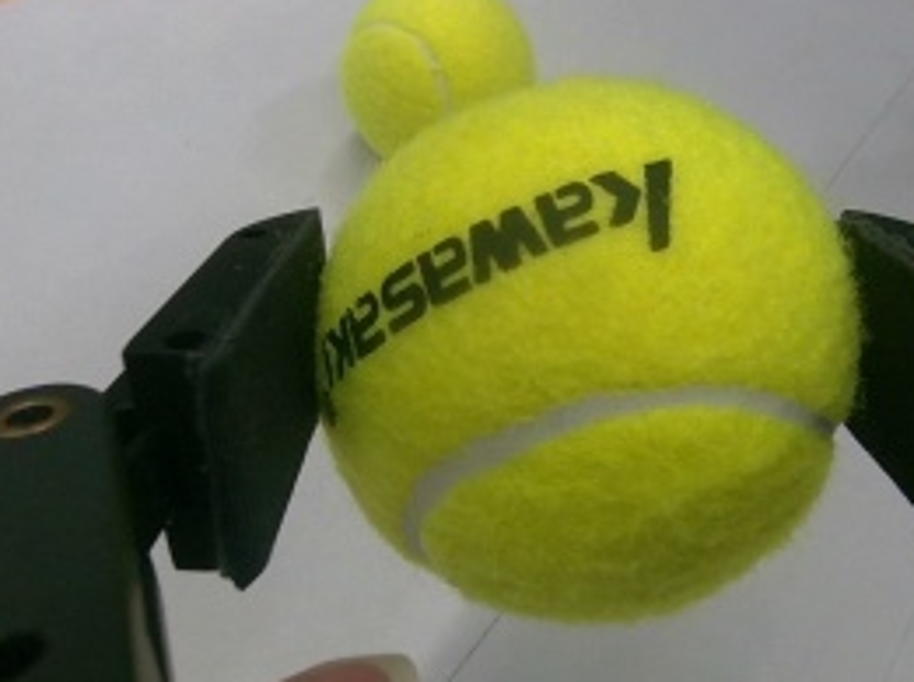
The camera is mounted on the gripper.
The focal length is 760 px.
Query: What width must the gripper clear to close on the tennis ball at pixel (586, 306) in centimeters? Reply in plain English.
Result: The true width of the tennis ball at pixel (586, 306) is 6.6 cm.
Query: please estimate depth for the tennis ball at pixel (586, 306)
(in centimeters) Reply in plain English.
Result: The camera is separated from the tennis ball at pixel (586, 306) by 7.9 cm.
